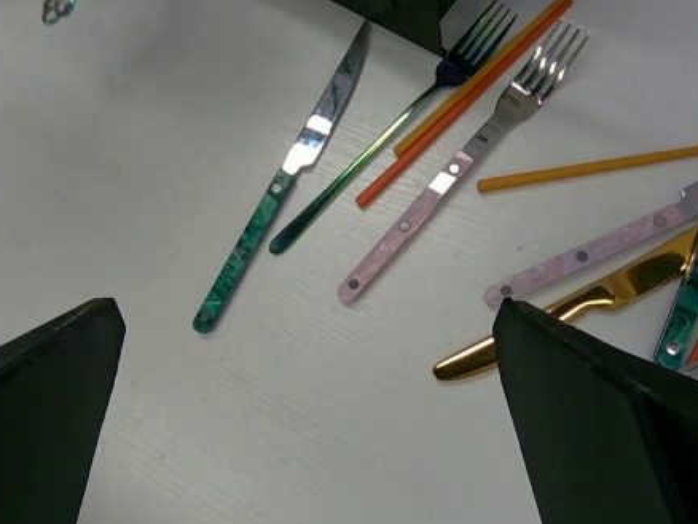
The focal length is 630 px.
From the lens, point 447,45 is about 0.403 m away.
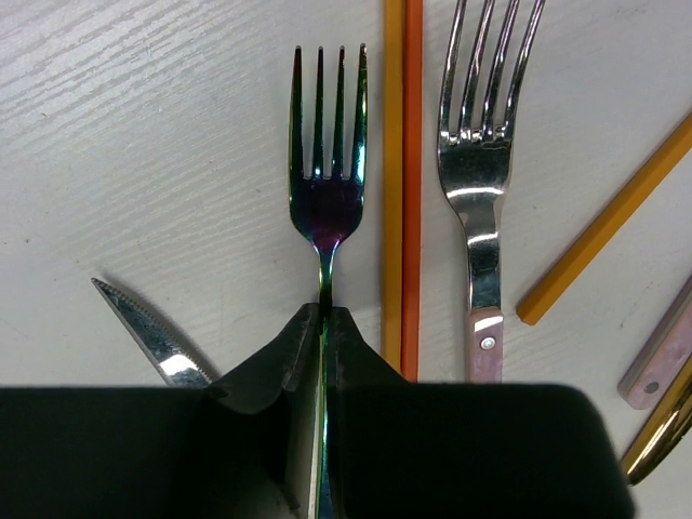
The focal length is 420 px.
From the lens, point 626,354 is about 0.168 m away.
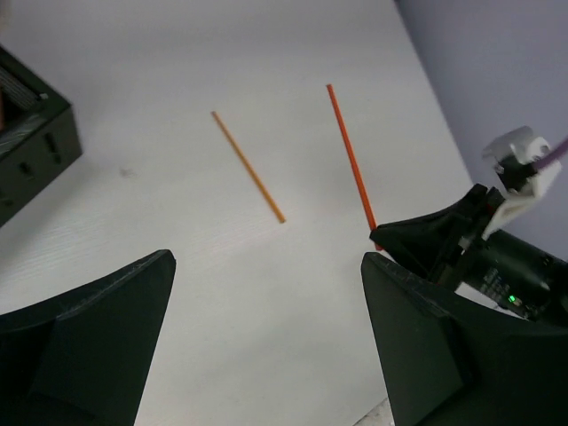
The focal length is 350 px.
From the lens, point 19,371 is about 0.064 m away.
